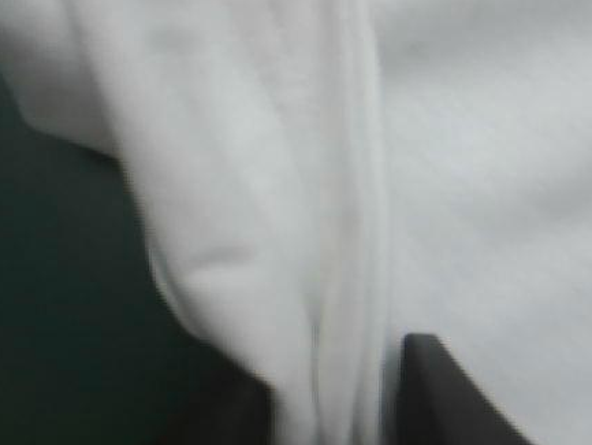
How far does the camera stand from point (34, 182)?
14.1 centimetres

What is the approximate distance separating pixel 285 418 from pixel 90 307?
0.049 metres

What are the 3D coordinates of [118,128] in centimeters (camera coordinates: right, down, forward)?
(-3.3, -1.8, 12.9)

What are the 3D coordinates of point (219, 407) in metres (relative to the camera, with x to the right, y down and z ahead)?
(-0.010, 0.024, 0.091)

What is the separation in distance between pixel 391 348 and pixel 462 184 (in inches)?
1.42

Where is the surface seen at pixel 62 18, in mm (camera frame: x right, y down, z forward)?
(-44, -39, 130)

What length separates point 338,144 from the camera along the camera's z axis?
13.3 cm

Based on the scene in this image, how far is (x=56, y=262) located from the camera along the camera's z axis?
140mm

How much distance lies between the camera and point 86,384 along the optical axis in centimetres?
13.8

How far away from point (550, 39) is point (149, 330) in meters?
0.103

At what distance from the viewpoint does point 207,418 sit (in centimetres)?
8.9

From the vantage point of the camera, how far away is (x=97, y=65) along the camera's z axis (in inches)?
5.09

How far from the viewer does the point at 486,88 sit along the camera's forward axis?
14.0cm

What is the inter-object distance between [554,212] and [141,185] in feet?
0.269

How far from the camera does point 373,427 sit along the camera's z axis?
0.391 ft

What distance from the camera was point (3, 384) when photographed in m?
0.138
